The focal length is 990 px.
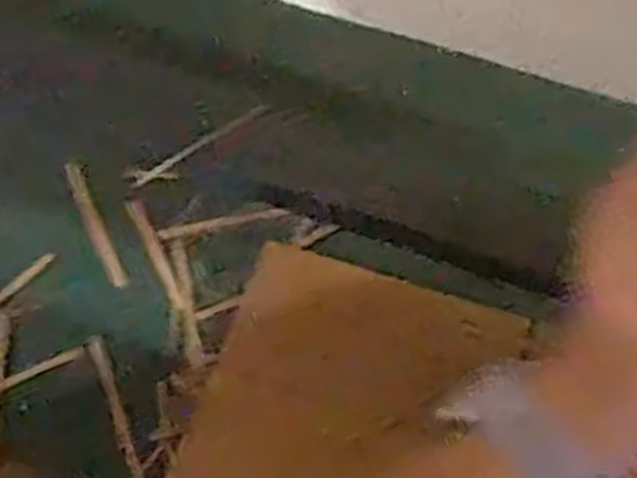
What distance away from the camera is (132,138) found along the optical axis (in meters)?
0.93

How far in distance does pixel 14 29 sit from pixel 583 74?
1.872 ft

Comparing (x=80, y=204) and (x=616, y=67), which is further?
(x=80, y=204)

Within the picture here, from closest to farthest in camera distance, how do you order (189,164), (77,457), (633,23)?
(633,23), (77,457), (189,164)

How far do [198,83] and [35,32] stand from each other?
161 mm

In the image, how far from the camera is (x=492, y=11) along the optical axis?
23.12 inches

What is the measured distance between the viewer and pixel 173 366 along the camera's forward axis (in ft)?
2.87

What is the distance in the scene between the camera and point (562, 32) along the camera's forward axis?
57.6 cm

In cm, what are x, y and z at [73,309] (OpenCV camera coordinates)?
(-22.3, 6.4, 90.6)

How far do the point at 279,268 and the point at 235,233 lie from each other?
0.174 feet

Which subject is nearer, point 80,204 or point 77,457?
point 77,457

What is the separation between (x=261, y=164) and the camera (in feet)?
3.03

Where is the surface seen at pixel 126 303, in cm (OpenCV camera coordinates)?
(-17.5, 5.9, 90.5)

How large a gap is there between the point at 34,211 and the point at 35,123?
83 mm

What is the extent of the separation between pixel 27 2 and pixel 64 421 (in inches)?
15.29

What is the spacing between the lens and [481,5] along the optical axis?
589 millimetres

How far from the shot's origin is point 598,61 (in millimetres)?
571

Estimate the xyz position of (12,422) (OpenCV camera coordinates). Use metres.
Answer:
(-0.263, 0.158, 0.856)

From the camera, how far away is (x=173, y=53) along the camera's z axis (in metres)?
0.92

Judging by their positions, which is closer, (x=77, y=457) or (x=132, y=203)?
(x=77, y=457)

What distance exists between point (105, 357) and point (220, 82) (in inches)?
10.70

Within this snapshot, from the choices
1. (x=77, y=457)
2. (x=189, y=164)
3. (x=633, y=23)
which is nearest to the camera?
(x=633, y=23)

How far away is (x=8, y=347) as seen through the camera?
35.05 inches
